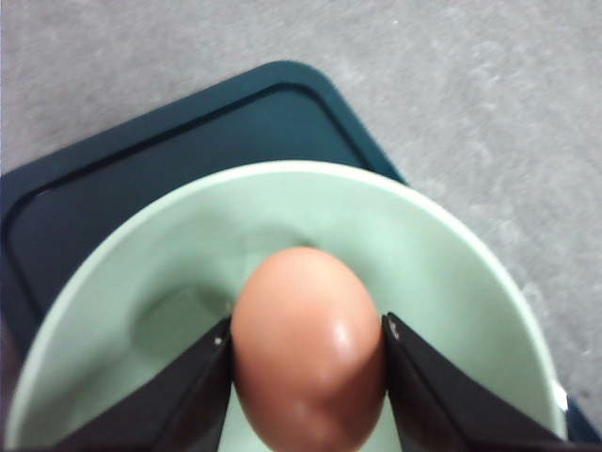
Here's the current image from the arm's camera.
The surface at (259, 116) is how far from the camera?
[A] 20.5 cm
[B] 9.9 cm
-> [A]
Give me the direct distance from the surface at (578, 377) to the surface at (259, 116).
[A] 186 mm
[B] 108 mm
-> [A]
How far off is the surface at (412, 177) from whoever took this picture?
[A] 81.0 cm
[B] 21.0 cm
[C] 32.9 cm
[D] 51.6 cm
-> [B]
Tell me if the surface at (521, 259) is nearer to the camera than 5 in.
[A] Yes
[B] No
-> [B]
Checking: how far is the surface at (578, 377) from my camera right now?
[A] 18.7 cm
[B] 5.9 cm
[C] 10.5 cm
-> [A]
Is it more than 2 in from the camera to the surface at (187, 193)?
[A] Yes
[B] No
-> [A]
